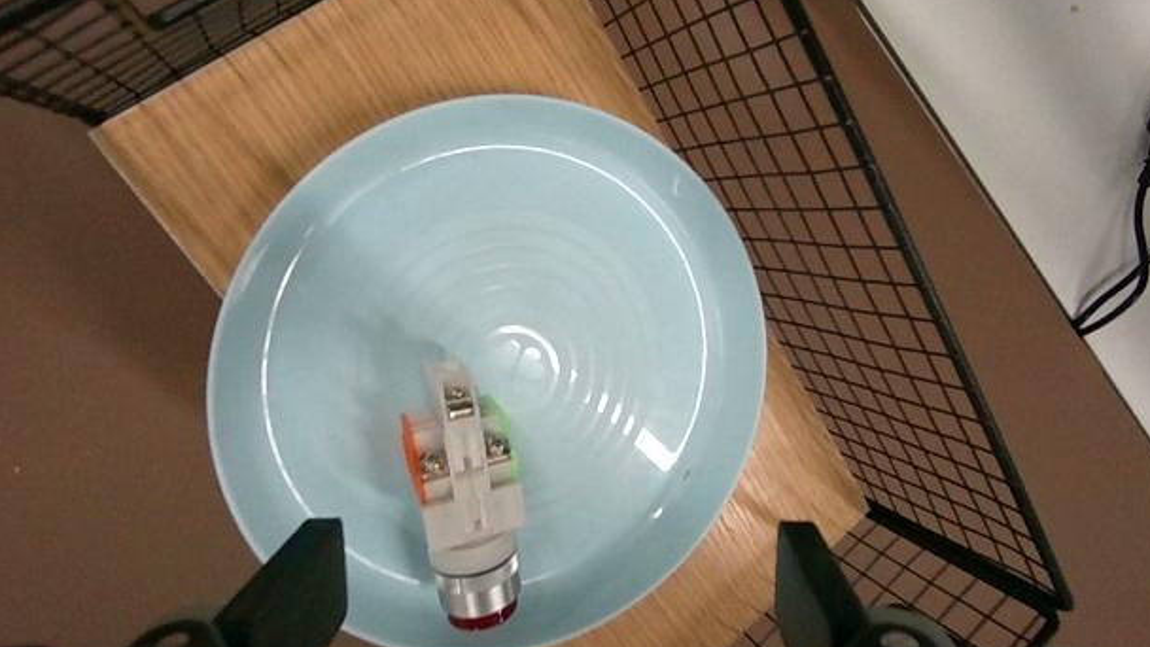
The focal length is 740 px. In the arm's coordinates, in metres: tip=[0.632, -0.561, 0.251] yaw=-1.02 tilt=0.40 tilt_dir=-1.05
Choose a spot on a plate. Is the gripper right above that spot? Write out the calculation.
Plate: at (564, 258)
Where the gripper would land: (497, 479)
Gap right in the picture ≈ 0.034 m
Gap up in the picture ≈ 0.063 m
Picture right, in the arm's axes = (cos(yaw), sin(yaw)) = (cos(-1.02), sin(-1.02)) = (0.523, -0.852)
Picture up, in the arm's axes = (-sin(yaw), cos(yaw)) = (0.852, 0.523)
Move = gap right × picture right + gap up × picture up = 0.034 × (0.523, -0.852) + 0.063 × (0.852, 0.523) = (0.071, 0.004) m
Target = tip + move = (0.632, -0.561) + (0.071, 0.004) = (0.703, -0.557) m
Distance to move = √(0.071² + 0.004²) = 0.071 m
Lined up (within 0.02 m)? 0.071 ≥ 0.02, so no
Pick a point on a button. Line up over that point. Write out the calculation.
Button: at (466, 475)
Where the gripper would land: (497, 479)
Gap right in the picture ≈ -0.010 m
Gap up in the picture ≈ 0.003 m
Picture right, in the arm's axes = (cos(yaw), sin(yaw)) = (cos(-1.02), sin(-1.02)) = (0.523, -0.852)
Picture up, in the arm's axes = (-sin(yaw), cos(yaw)) = (0.852, 0.523)
Move = gap right × picture right + gap up × picture up = -0.010 × (0.523, -0.852) + 0.003 × (0.852, 0.523) = (-0.003, 0.010) m
Target = tip + move = (0.632, -0.561) + (-0.003, 0.010) = (0.629, -0.551) m
Distance to move = √((-0.003)² + 0.010²) = 0.010 m
Lined up before moving (within 0.02 m)? 0.010 < 0.02, so yes
